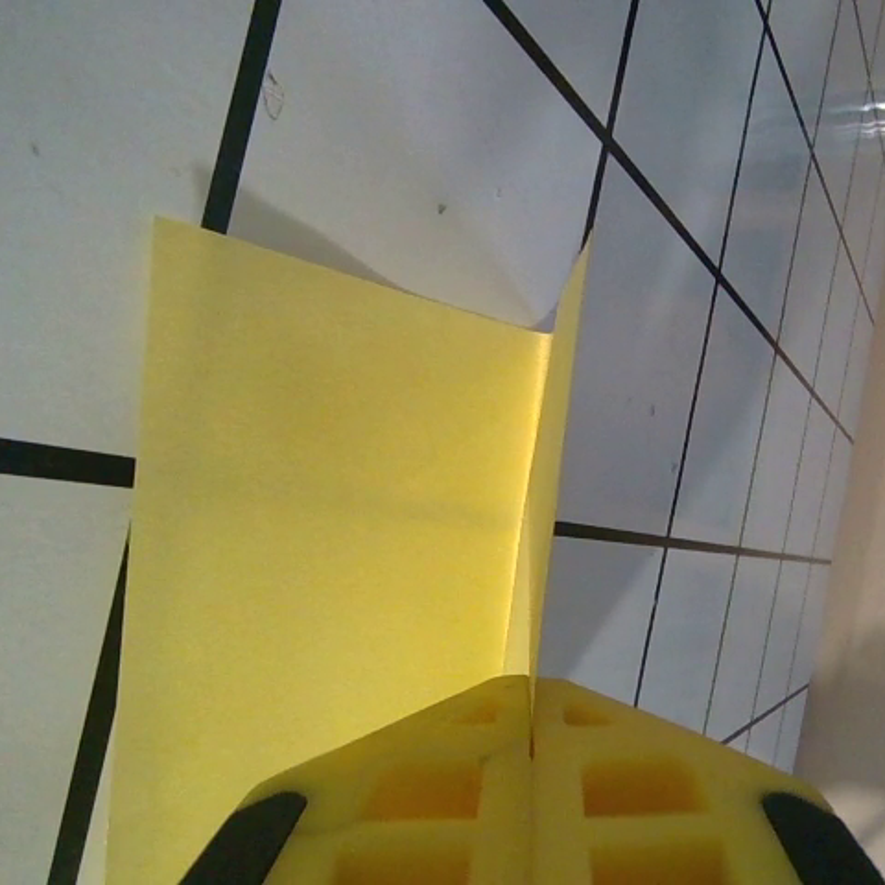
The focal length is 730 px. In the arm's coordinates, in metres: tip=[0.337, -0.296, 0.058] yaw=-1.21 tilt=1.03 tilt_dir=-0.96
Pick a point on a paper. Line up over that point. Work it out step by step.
Paper: at (329, 554)
Going straight down, the gripper lands at: (276, 622)
Gap right in the image ≈ 0.012 m
Gap up in the image ≈ 0.008 m
Image right, in the arm's axes = (cos(yaw), sin(yaw)) = (cos(-1.21), sin(-1.21)) = (0.353, -0.936)
Image up, in the arm's axes = (-sin(yaw), cos(yaw)) = (0.936, 0.353)
Move = gap right · image right + gap up · image up = 0.012 · (0.353, -0.936) + 0.008 · (0.936, 0.353) = (0.012, -0.008) m
Goal = tip + move = (0.337, -0.296) + (0.012, -0.008) = (0.349, -0.304) m
Length of the move = √(0.012² + (-0.008)²) = 0.014 m
Already lined up (within 0.02 m)? 0.014 < 0.02, so yes
